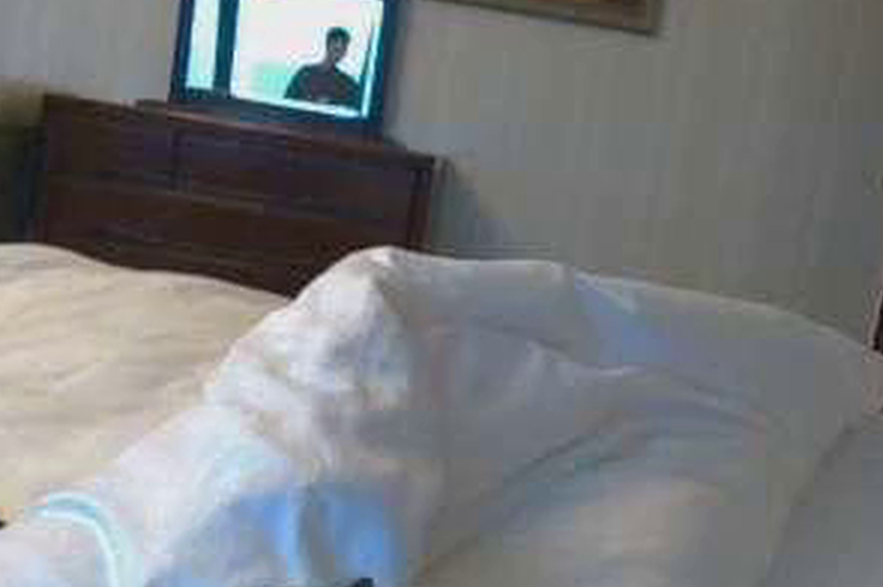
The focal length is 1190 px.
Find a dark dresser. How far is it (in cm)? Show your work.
Pixel: (151, 187)
Opposite edges: (42, 169), (423, 231)
Size in pixels = √((423 - 42)² + (231 - 169)²) = 386 px
Actual size ≈ 113.8 cm
Distance = focal length × actual size / size in pixels = 1190 × 113.8 / 386 = 350.8 cm
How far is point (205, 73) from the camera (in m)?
3.892
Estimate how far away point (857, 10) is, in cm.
394.5
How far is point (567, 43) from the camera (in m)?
3.939
